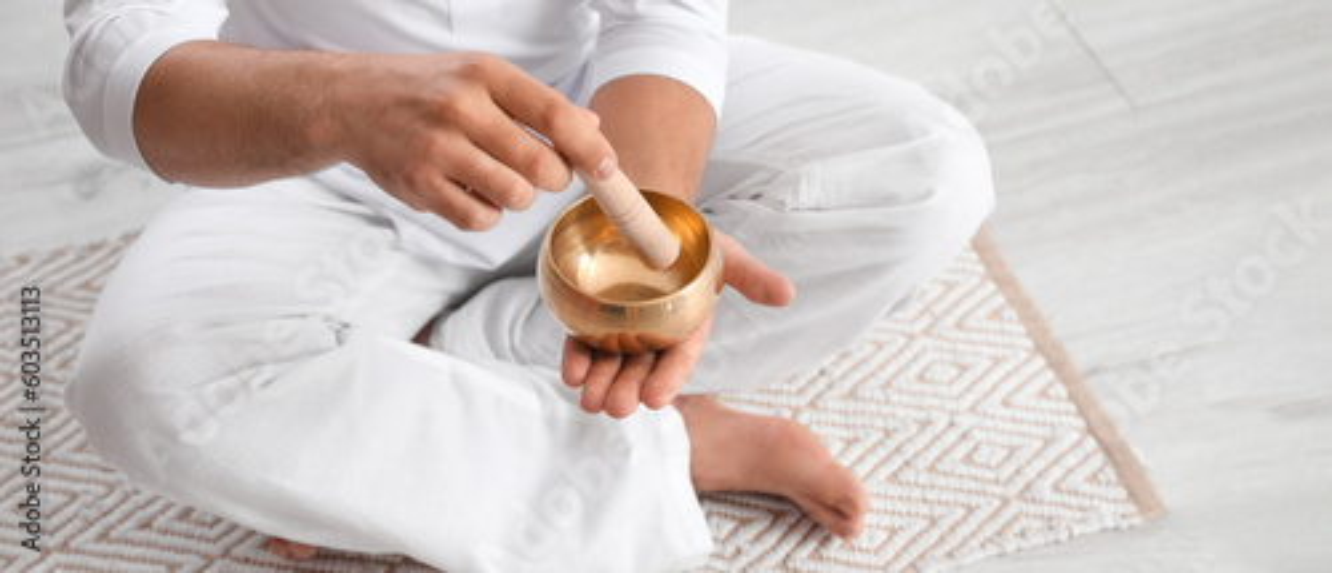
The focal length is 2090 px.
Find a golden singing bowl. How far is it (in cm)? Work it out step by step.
Position in the image: (627, 283)
Opposite edges: (536, 273), (720, 283)
Size in pixels = √((720 − 536)² + (283 − 273)²) = 184 px
True size ≈ 11.8 cm
Depth = focal length × true size / size in pixels = 2090 × 11.8 / 184 = 134.0 cm
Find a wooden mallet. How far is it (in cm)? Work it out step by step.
Position in the image: (635, 219)
Opposite edges: (582, 171), (672, 262)
Size in pixels = √((672 − 582)² + (262 − 171)²) = 128 px
True size ≈ 7.6 cm
Depth = focal length × true size / size in pixels = 2090 × 7.6 / 128 = 124.1 cm
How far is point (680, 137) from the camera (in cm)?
151.2
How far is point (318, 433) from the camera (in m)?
1.463
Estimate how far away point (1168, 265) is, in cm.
188.6
